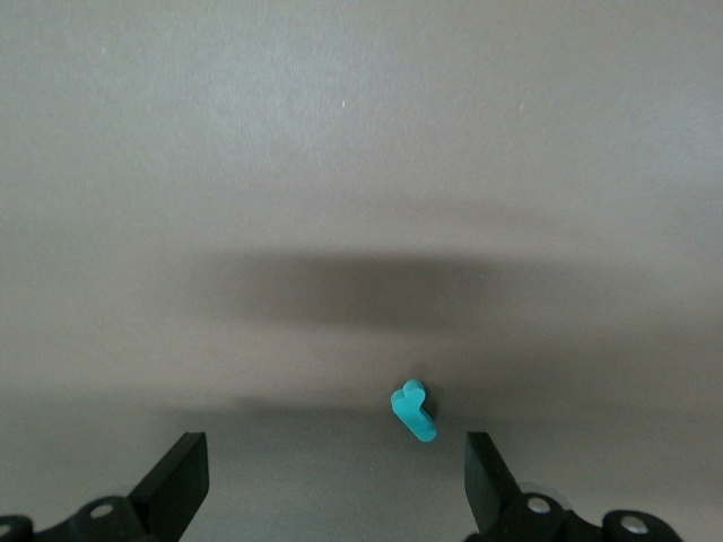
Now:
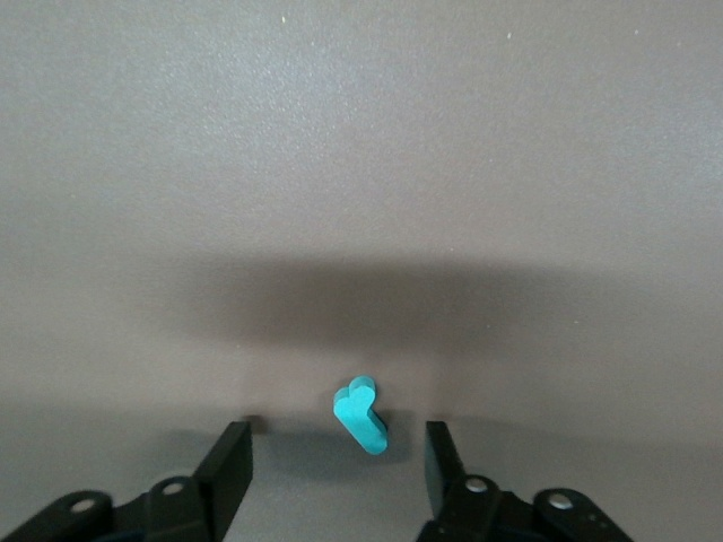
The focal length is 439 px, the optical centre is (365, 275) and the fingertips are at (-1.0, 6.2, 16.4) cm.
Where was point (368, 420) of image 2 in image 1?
[420, 415]
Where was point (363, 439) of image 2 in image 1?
[416, 430]
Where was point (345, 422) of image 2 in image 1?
[400, 416]
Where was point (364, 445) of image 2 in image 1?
[417, 434]
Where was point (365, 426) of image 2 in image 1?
[418, 420]
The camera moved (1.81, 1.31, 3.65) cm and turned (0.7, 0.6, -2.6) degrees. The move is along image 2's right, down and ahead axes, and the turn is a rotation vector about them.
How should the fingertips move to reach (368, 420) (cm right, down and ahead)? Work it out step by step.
In image 1: (420, 415)
Lens distortion: small
Corrected for the turn = (420, 415) rotated by (-0.7, -0.6, 2.6) degrees = (409, 423)
Disparity in x = 409 − 368 = 41 px
Pixels from centre = 409 − 365 = 44 px
Depth = (focal length × move right − pixels from centre × move ahead) ÷ disparity = (439 × 1.81 − 44 × 3.65) ÷ 41 = (794.59 − 160.6) ÷ 41 = 633.99 ÷ 41 = 15.5 cm
Right of the camera = (x − centre x) × depth ÷ focal length = (368 − 365) × 15.5 ÷ 439 = 0.1 cm
Down from the camera = (y − centre y) × depth ÷ focal length = (420 − 275) × 15.5 ÷ 439 = 5.1 cm
From the fingertips = (right, down, depth) − fingertips = (0.1, 5.1, 15.5) − (-1.0, 6.2, 16.4) = (1.1, -1.1, -0.9) cm
Between the fingers? maybe
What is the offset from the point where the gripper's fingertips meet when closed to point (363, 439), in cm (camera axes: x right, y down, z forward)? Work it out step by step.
In image 1: (416, 430)
Lens distortion: small
Corrected for the turn = (416, 430) rotated by (-0.7, -0.6, 2.6) degrees = (404, 438)
Disparity in x = 404 − 363 = 41 px
Pixels from centre = 404 − 365 = 39 px
Depth = (focal length × move right − pixels from centre × move ahead) ÷ disparity = (439 × 1.81 − 39 × 3.65) ÷ 41 = (794.59 − 142.35) ÷ 41 = 652.24 ÷ 41 = 15.9 cm
Right of the camera = (x − centre x) × depth ÷ focal length = (363 − 365) × 15.9 ÷ 439 = -0.1 cm
Down from the camera = (y − centre y) × depth ÷ focal length = (439 − 275) × 15.9 ÷ 439 = 5.9 cm
From the fingertips = (right, down, depth) − fingertips = (-0.1, 5.9, 15.9) − (-1.0, 6.2, 16.4) = (0.9, -0.3, -0.5) cm
Between the fingers? yes
